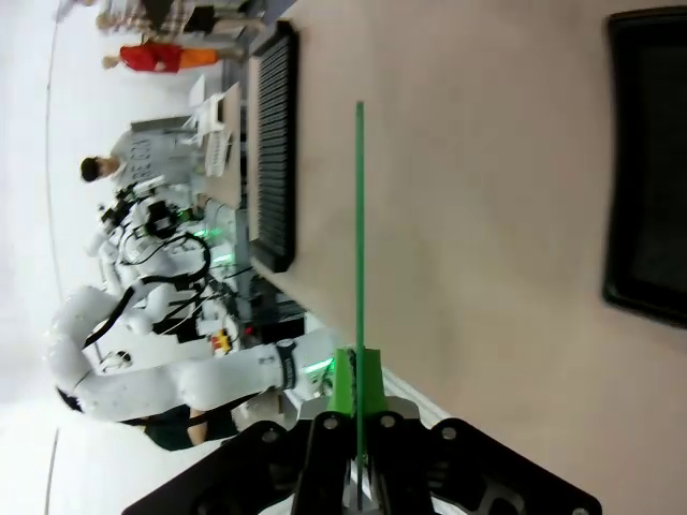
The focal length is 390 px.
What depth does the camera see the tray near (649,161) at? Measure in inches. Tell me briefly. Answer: The range from the camera to the tray near (649,161) is 7.1 inches.
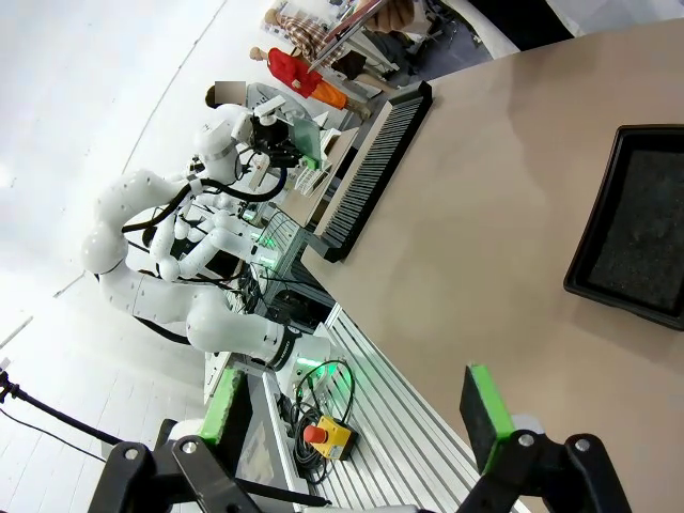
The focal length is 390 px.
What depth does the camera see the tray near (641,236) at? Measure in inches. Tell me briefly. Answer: The range from the camera to the tray near (641,236) is 10.7 inches.
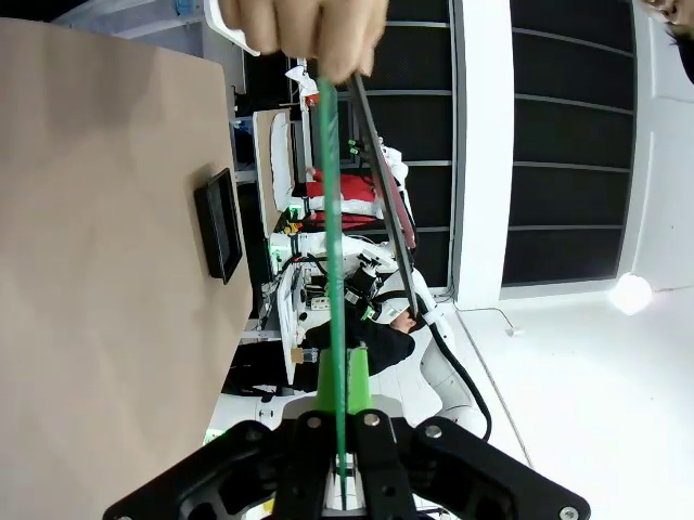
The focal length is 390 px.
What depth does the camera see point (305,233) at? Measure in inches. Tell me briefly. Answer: The range from the camera to point (305,233) is 77.2 inches.
